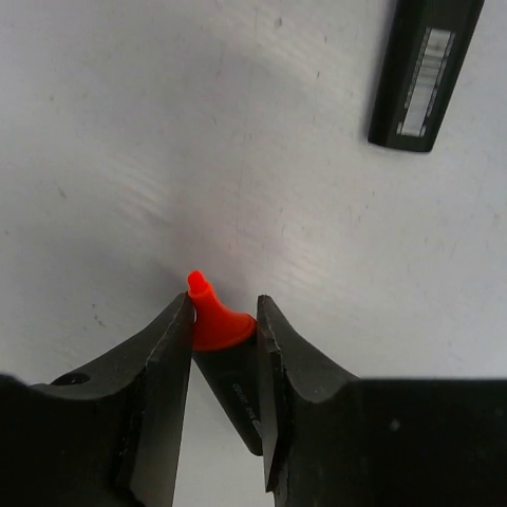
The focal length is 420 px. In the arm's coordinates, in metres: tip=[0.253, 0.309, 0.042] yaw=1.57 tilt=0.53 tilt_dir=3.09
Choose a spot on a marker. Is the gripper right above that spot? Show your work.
Marker: pixel (225, 338)
Where the gripper would land: (225, 304)
Gap right in the image ≈ -0.001 m
Gap up in the image ≈ -0.011 m
Image right, in the arm's axes = (cos(yaw), sin(yaw)) = (cos(1.57), sin(1.57)) = (0.001, 1.000)
Image up, in the arm's axes = (-sin(yaw), cos(yaw)) = (-1.000, 0.001)
Move = gap right × image right + gap up × image up = -0.001 × (0.001, 1.000) + (-0.011) × (-1.000, 0.001) = (0.011, -0.001) m
Goal = tip + move = (0.253, 0.309) + (0.011, -0.001) = (0.264, 0.308) m
Length of the move = √(0.011² + (-0.001)²) = 0.011 m
Lined up (within 0.02 m)? 0.011 < 0.02, so yes
